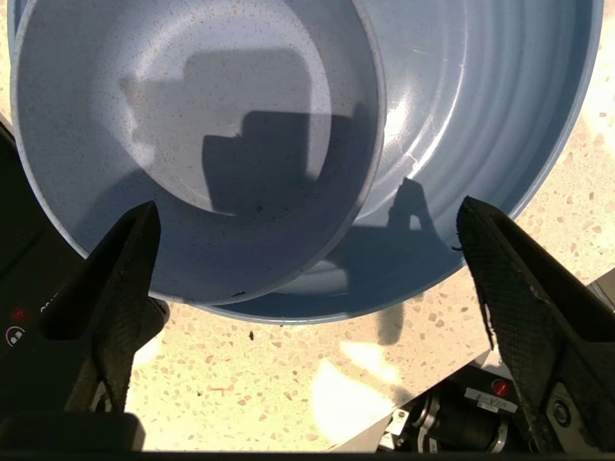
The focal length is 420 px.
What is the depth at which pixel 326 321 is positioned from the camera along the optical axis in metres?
0.150

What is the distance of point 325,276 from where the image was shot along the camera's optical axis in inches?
6.46

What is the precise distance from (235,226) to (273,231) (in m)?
0.017

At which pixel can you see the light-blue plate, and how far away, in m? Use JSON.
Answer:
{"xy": [488, 108], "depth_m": 0.154}

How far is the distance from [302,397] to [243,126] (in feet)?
0.409

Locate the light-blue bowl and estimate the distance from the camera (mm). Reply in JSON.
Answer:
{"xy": [194, 148], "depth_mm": 173}

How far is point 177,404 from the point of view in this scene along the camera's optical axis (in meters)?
0.203

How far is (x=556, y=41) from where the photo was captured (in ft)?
0.458

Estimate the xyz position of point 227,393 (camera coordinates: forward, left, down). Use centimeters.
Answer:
(19.7, 3.9, 7.9)

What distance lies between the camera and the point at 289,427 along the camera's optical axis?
0.644 ft

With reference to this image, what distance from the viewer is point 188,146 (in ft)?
0.566

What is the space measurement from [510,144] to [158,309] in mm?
158

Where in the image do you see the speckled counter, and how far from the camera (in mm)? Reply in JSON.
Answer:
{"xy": [246, 383], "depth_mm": 194}

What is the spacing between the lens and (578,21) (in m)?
0.134

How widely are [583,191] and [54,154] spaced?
0.193 m

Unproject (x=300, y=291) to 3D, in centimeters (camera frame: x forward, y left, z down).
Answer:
(16.2, 0.3, 2.3)

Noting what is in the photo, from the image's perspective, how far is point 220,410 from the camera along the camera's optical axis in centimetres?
20.0
